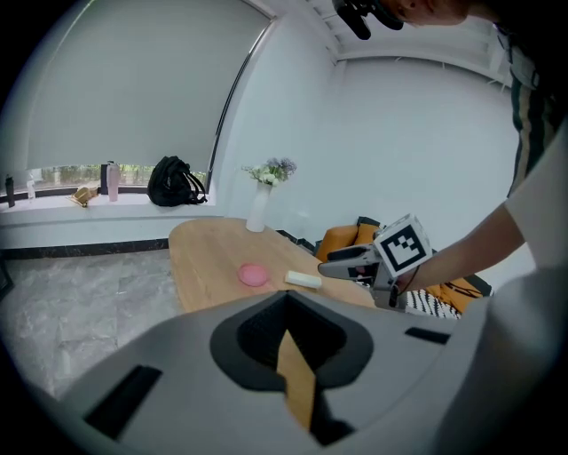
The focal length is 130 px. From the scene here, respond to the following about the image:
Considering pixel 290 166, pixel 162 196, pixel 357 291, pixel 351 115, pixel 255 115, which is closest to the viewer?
pixel 357 291

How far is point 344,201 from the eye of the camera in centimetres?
132.8

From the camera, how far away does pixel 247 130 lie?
935 millimetres

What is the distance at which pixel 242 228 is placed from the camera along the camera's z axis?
62.6 centimetres

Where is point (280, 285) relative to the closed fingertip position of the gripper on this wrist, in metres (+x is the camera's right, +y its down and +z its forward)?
(-0.018, 0.113, 0.246)

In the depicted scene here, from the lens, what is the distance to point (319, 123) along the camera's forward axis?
1.391 meters

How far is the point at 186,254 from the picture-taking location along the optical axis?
34.3 centimetres

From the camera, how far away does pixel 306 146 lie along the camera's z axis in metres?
1.421

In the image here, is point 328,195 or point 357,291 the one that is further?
point 328,195

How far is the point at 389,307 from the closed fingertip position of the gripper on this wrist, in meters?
0.216

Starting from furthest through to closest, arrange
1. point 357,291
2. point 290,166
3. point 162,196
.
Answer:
point 162,196
point 290,166
point 357,291

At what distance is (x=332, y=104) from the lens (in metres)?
1.248

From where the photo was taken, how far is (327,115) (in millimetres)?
1305

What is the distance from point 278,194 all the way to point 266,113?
0.809 m

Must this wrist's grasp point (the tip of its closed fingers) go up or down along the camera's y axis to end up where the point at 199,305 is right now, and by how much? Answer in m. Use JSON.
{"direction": "down", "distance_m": 0.108}

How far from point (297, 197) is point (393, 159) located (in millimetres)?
1138

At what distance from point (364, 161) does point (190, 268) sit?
154.8 centimetres

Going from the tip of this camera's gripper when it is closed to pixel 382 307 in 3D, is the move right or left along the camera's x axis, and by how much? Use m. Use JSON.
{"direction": "right", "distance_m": 0.171}

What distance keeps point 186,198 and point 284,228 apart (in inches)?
47.23

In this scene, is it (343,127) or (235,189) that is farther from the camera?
(343,127)

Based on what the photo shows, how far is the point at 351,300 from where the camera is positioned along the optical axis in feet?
1.187

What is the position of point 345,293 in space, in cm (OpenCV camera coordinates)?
(19.9, 22.0, 38.9)

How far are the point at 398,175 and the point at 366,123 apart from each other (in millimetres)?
648

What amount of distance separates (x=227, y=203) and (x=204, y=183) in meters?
0.322

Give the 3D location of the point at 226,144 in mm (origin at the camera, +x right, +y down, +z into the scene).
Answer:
(-445, -630, 893)

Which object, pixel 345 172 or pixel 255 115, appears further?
pixel 345 172

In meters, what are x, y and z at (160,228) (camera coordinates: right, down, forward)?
(-0.927, 0.020, 0.790)
